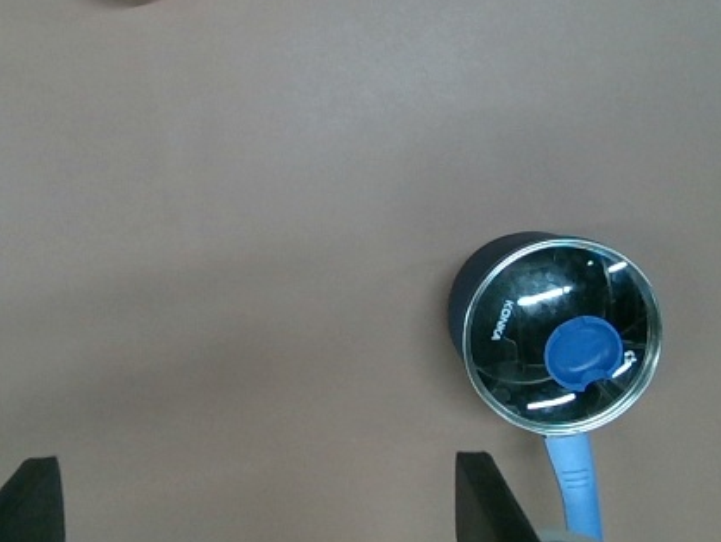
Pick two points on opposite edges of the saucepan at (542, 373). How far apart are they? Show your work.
Real size: about 16.1 cm
Edge pixels: (456, 345), (631, 402)
Apparent size = sqrt((631 - 456)^2 + (402 - 345)^2) = 184 px
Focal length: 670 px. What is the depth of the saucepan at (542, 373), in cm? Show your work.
Depth = focal length * real size / apparent size = 670 * 16.1 / 184 = 58.6 cm
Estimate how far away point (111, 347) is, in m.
0.666
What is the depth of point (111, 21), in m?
0.630
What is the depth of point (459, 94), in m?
0.635
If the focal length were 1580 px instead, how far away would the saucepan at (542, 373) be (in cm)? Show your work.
Depth = focal length * real size / apparent size = 1580 * 16.1 / 184 = 138.3 cm
